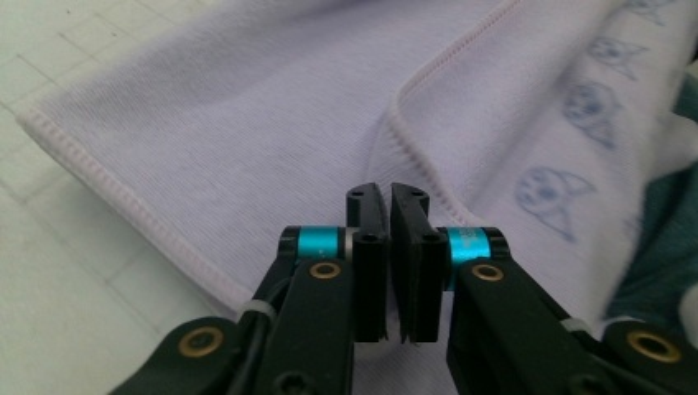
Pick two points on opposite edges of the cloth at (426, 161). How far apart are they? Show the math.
True span ≈ 21.6 cm
Edge pixels: (60, 161), (654, 161)
Span in the image = 654 − 60 = 594 px
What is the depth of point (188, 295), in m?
0.105
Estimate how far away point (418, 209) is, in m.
0.089
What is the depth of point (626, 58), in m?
0.176
